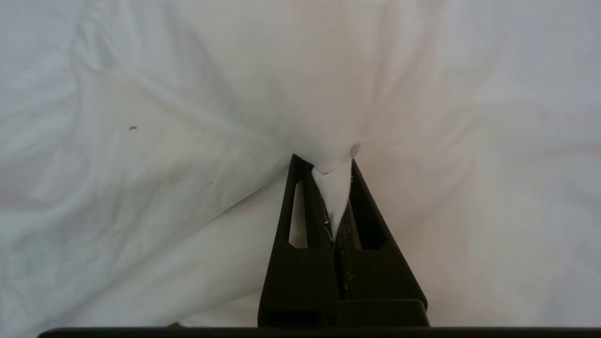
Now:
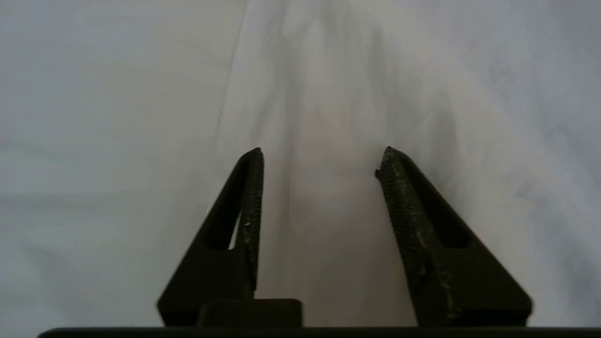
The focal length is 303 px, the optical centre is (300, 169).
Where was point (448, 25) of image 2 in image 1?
out of view
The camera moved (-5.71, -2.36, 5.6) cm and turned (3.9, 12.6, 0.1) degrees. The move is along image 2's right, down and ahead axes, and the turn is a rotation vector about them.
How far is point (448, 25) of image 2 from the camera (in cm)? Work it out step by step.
Same point in image 1: out of view, so can't triangulate
Estimated depth ~ 15.9 cm
